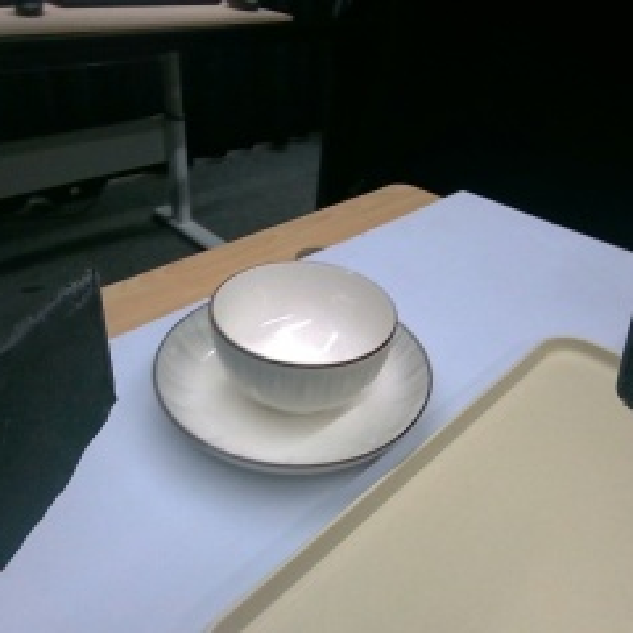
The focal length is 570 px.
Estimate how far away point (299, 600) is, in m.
0.270
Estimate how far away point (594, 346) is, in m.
0.446
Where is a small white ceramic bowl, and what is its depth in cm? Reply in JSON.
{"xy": [304, 320], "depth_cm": 39.1}
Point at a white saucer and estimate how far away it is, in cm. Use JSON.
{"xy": [270, 441], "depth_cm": 34.6}
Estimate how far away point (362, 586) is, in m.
0.278
